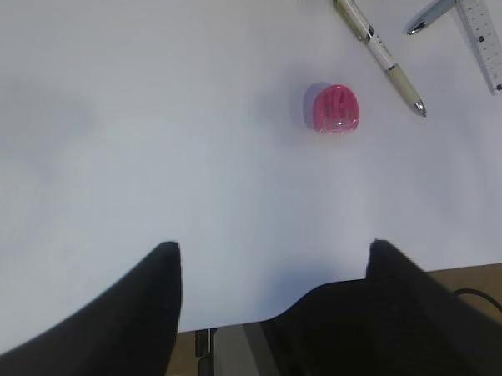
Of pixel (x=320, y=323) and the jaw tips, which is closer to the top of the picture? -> The jaw tips.
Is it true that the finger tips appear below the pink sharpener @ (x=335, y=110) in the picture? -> Yes.
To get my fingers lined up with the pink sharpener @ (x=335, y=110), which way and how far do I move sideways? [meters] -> 0.054 m right.
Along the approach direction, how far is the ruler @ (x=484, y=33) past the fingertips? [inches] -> 12.2 in.
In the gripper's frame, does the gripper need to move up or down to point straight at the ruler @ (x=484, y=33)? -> Up.
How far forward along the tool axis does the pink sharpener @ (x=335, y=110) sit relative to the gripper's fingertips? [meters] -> 0.239 m.
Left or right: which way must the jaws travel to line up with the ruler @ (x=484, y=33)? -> Right.
